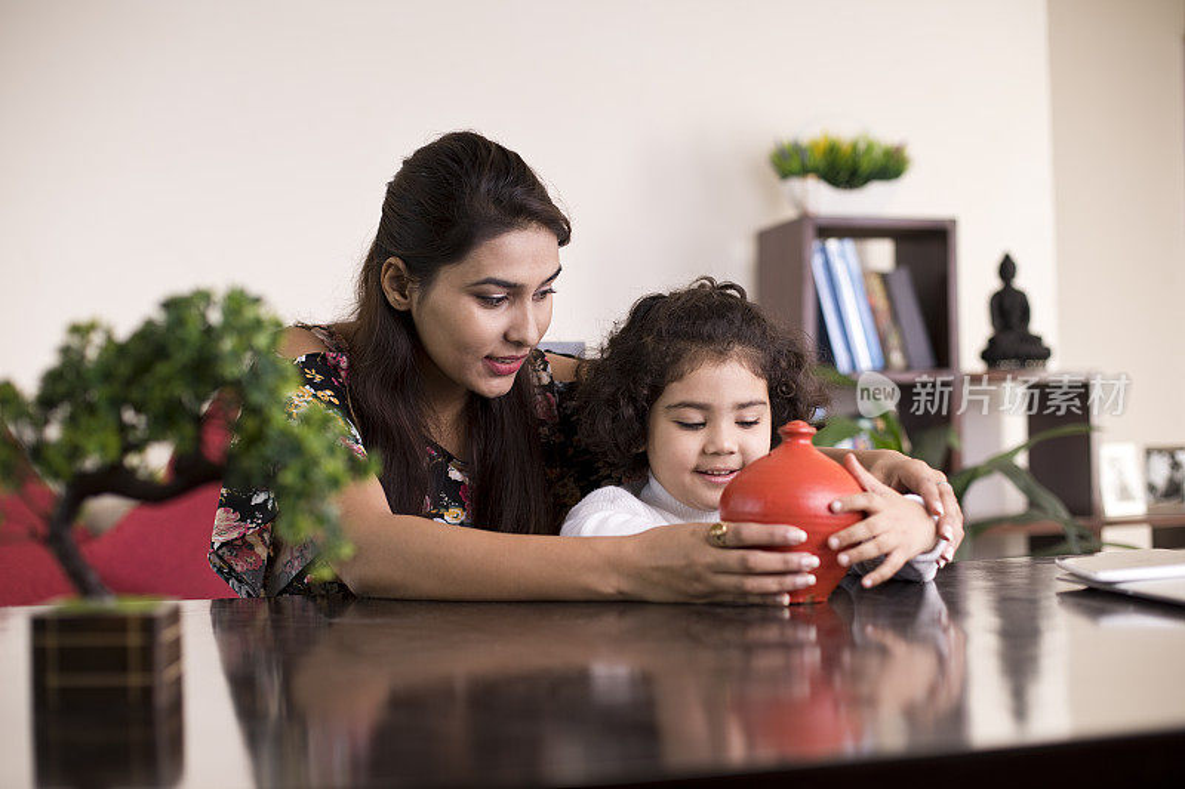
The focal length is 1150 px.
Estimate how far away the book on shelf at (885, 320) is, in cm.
321.9
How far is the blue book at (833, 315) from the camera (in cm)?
313.3
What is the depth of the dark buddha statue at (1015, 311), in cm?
330.1
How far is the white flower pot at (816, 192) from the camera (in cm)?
321.3
